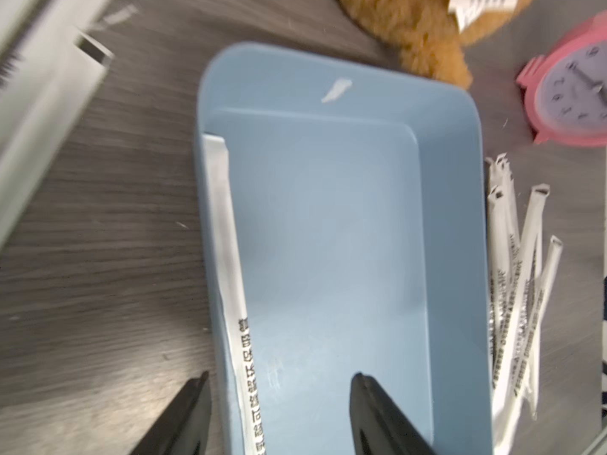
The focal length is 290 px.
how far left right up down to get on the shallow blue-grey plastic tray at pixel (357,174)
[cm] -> Right: 5.3 cm, then up: 3.8 cm.
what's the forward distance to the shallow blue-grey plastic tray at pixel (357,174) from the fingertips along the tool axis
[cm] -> 11.5 cm.
